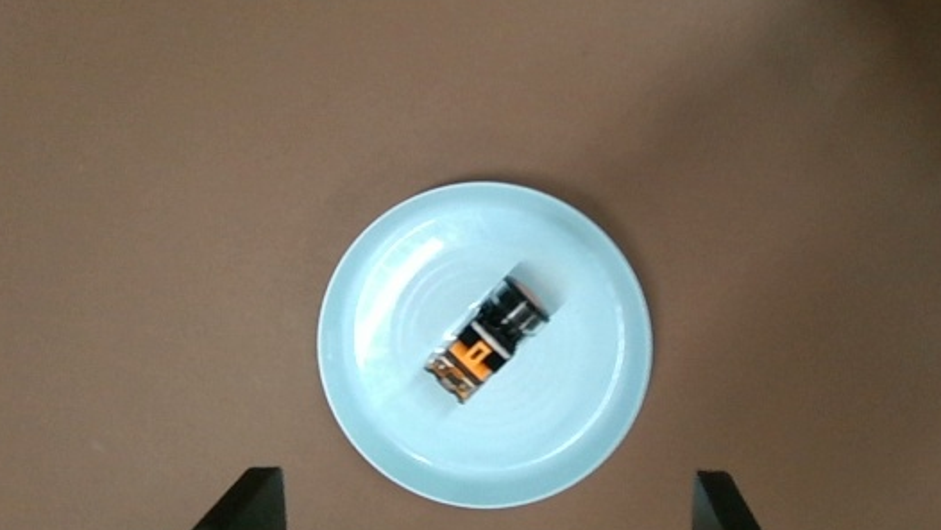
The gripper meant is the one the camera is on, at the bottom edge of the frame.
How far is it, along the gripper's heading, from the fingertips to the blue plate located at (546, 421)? 9.2 inches.
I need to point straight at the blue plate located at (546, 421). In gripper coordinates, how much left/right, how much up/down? Right 0.7 inches / down 2.4 inches.
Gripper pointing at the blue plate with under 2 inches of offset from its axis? Nope.
